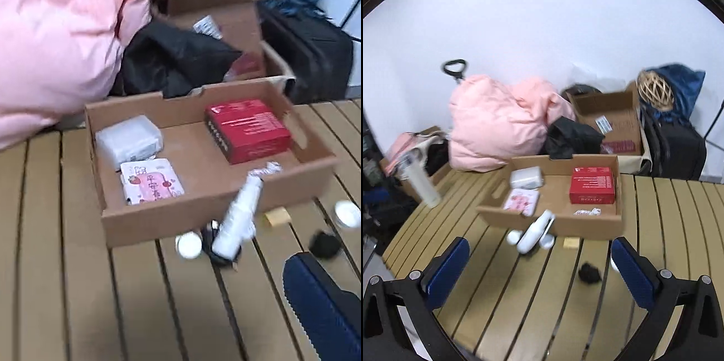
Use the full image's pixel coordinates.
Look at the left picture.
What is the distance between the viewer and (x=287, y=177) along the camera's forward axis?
1.321ft

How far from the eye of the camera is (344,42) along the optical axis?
78.7cm

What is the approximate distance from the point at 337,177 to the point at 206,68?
27.8 cm

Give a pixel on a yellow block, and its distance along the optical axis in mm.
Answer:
[277, 217], 429 mm

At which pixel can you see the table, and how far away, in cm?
[84, 357], 30.8 cm

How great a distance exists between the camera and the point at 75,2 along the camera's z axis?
1.749 feet

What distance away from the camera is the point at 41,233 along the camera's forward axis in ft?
1.33

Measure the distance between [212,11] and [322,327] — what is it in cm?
68.5

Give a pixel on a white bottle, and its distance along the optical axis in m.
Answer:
[236, 217], 0.373 m

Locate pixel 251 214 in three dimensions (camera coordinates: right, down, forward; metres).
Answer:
(0.080, 0.039, 0.379)

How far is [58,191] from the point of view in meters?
0.46

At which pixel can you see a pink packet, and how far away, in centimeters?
[151, 182], 44.6 centimeters

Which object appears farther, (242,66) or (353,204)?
(242,66)

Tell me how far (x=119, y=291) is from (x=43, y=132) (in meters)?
0.32

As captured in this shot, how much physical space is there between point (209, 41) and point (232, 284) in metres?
0.39

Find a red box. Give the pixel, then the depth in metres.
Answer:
(246, 129), 0.496 metres

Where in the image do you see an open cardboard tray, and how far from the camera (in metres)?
(167, 224), 0.391 metres

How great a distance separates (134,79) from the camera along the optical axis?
566mm

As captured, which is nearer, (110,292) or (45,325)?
(45,325)

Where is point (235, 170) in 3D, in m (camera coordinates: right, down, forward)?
(0.079, -0.014, 0.492)

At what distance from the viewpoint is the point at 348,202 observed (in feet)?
1.43

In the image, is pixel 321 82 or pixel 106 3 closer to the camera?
pixel 106 3

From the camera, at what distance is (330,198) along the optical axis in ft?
1.52
